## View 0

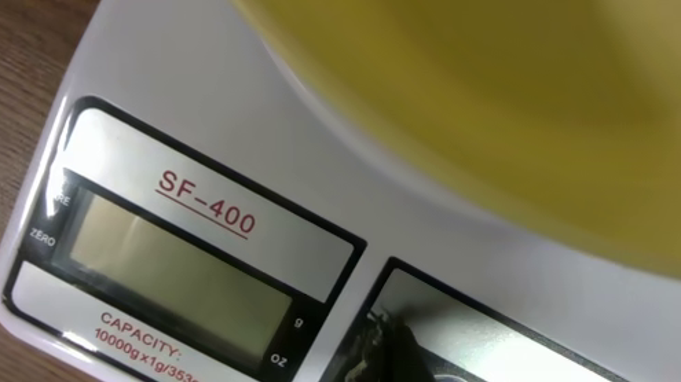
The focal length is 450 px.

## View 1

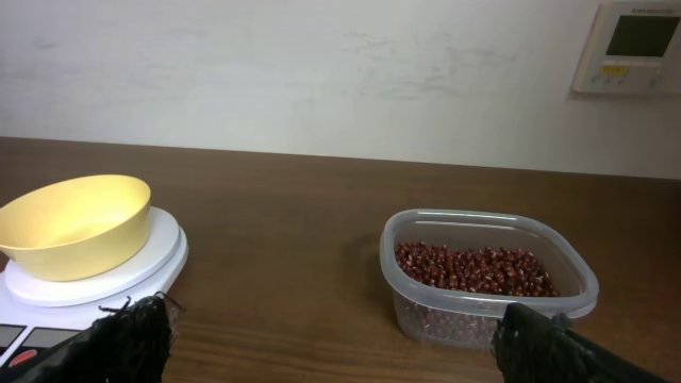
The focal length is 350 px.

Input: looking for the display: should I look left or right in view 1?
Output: right
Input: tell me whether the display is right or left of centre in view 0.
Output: left
